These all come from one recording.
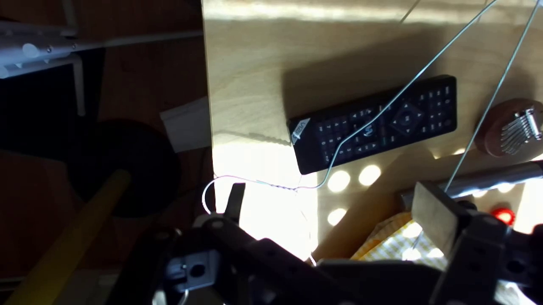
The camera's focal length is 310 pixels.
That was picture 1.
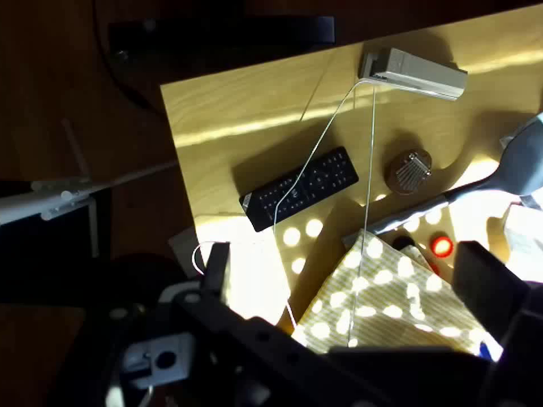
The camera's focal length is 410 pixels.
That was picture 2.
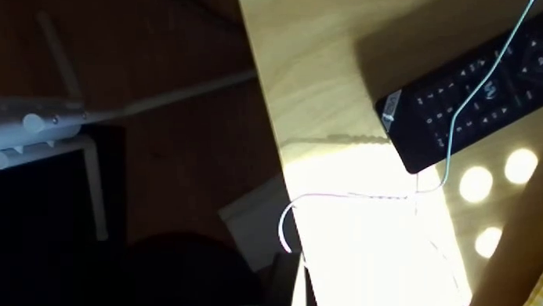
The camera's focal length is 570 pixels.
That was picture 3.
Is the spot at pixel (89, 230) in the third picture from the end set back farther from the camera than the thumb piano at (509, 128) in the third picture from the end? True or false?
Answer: True.
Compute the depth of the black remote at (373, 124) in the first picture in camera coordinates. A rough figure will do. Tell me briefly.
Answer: Maybe 0.28 m.
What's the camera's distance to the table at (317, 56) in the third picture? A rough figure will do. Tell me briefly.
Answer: Approximately 0.39 m.
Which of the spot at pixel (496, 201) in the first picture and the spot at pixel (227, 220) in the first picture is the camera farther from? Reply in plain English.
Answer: The spot at pixel (496, 201) in the first picture, by depth.
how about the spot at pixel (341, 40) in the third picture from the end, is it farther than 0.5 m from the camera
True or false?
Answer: False.
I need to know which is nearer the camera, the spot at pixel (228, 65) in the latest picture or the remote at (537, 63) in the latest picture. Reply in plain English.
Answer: The remote at (537, 63) in the latest picture, by the look of it.
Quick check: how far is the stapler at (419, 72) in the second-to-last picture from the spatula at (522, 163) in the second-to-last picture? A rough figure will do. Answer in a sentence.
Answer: It's about 0.20 m.
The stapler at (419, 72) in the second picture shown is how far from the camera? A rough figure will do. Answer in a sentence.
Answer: It's about 0.53 m away.
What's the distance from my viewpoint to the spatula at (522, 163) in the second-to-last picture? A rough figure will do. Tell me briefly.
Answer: Roughly 0.58 m from the viewpoint.
